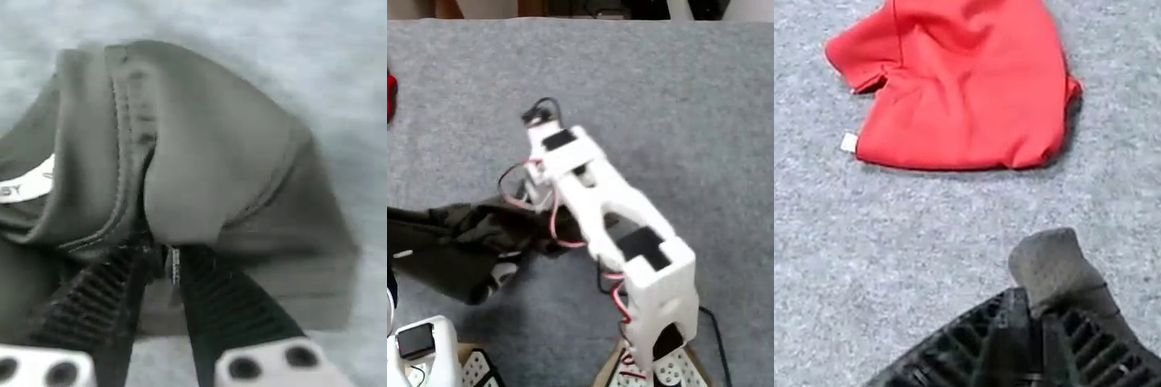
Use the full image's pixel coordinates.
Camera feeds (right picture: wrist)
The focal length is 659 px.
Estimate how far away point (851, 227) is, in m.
0.508
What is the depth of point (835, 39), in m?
0.615
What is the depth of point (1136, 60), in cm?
58.2
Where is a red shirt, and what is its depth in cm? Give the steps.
Pixel: (956, 55)
Opposite edges: (827, 58), (1065, 58)
Span in pixels = 1065 − 827 = 238 px
Real span ≈ 22.7 cm
Distance from the camera = focal length × real span ÷ span in pixels = 659 × 22.7 ÷ 238 = 62.9 cm
